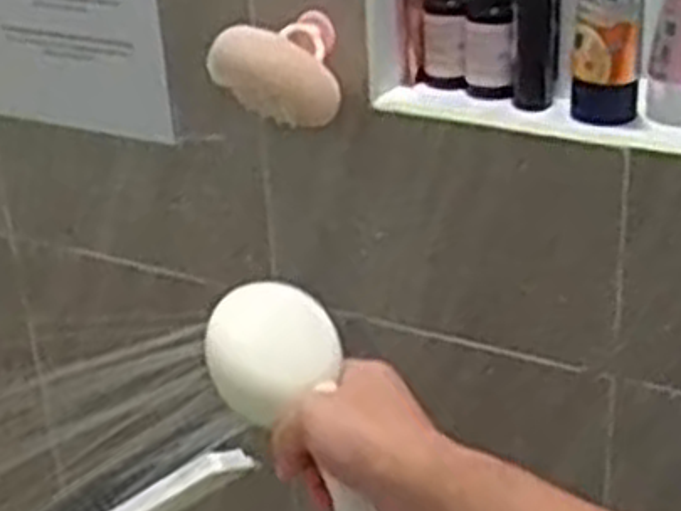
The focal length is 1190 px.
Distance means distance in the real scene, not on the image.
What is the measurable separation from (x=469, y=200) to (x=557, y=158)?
0.082 m

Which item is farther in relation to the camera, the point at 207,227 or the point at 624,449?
the point at 207,227

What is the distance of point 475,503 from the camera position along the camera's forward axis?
552 mm

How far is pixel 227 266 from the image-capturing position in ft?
3.261

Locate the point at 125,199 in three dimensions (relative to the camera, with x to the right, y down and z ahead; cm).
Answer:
(-18.2, -4.7, 103.3)

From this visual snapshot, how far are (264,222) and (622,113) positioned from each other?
30.0cm

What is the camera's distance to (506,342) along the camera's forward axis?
88.7 cm

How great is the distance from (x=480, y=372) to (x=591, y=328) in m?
0.110

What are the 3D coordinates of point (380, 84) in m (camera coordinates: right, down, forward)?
(0.030, -0.124, 0.874)

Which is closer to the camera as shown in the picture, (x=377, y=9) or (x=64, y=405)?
(x=377, y=9)

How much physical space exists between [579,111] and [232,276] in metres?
0.334

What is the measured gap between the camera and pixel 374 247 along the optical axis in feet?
2.979

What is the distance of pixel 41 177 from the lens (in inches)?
42.34

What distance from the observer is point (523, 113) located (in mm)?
836

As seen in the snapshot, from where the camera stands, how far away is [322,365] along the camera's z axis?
27.16 inches

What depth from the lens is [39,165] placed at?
42.16 inches

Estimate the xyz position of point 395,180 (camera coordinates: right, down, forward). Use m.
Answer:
(0.041, -0.055, 0.876)

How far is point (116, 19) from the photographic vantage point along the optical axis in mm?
965

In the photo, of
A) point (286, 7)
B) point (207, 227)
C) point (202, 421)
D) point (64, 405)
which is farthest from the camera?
point (64, 405)

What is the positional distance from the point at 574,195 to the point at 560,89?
0.086 metres

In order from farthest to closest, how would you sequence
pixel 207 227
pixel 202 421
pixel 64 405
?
pixel 64 405 > pixel 207 227 > pixel 202 421

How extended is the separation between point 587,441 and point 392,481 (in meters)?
0.336

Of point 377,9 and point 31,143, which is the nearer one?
point 377,9
